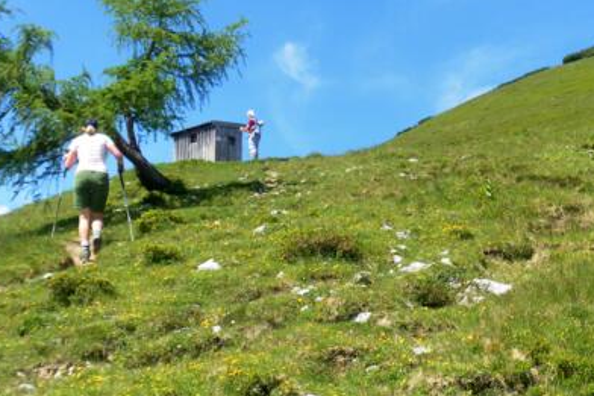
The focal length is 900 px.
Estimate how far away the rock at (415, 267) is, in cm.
720.0
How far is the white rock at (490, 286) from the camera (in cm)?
620.0
